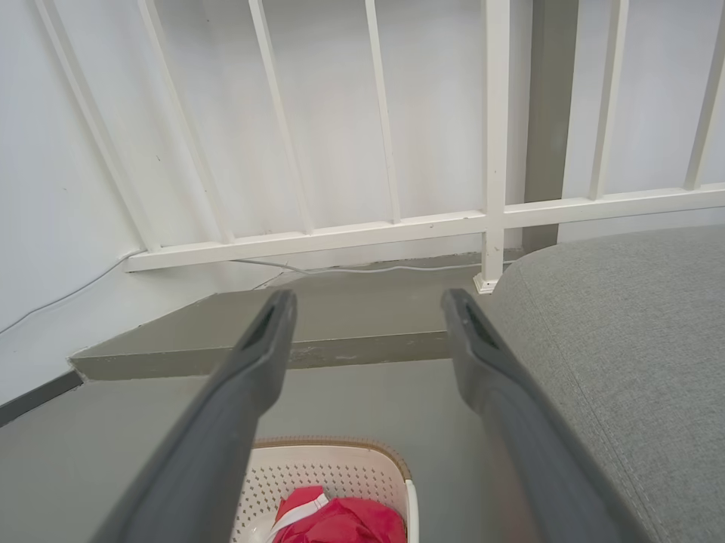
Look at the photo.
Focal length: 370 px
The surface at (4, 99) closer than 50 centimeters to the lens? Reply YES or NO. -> NO
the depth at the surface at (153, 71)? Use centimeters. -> 79.3 centimeters
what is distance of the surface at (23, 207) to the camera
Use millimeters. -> 716 millimeters
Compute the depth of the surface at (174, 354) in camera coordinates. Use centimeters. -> 81.9 centimeters
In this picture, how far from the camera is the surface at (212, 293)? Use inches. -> 40.5 inches
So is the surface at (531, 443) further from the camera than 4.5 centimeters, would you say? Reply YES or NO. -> YES
